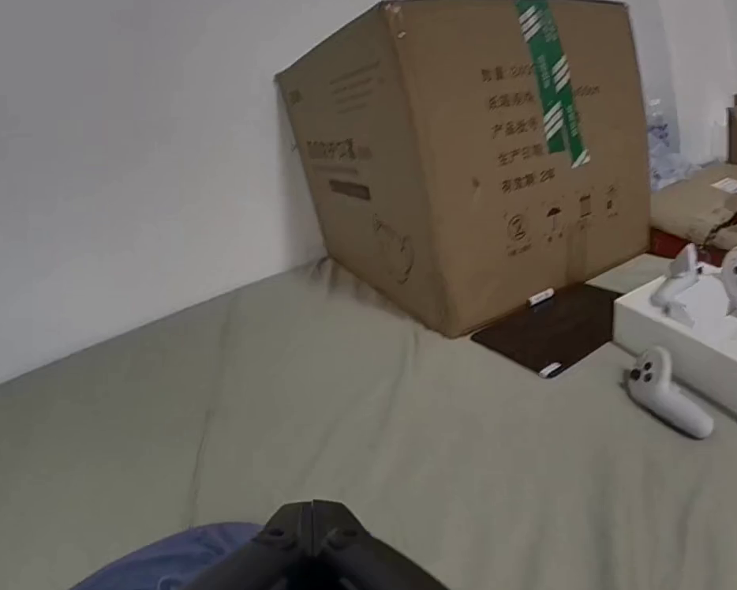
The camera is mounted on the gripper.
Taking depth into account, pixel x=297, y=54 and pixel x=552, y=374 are 940 mm apart.
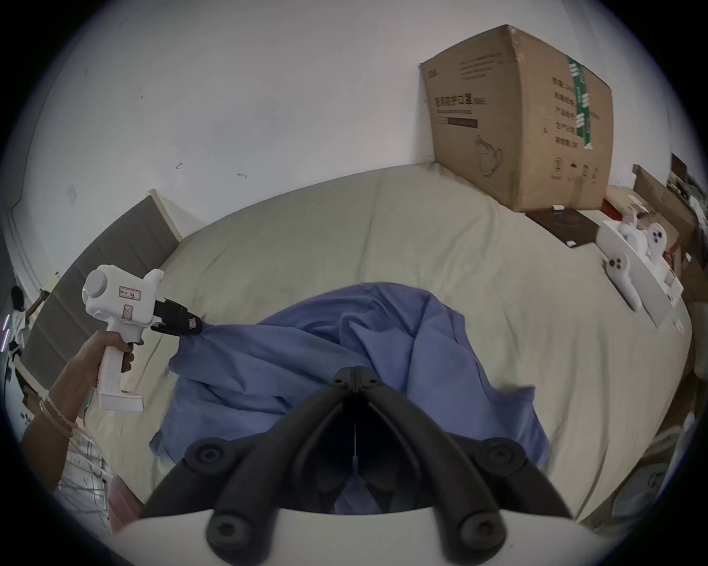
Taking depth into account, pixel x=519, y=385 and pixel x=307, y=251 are 443 mm apart.
